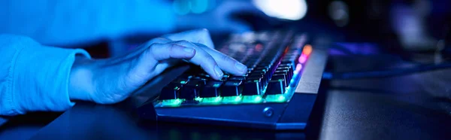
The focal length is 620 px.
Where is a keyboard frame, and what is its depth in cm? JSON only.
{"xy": [255, 112], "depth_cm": 55.8}
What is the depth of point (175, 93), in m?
0.59
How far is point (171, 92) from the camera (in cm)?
59.4
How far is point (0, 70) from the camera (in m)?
0.66
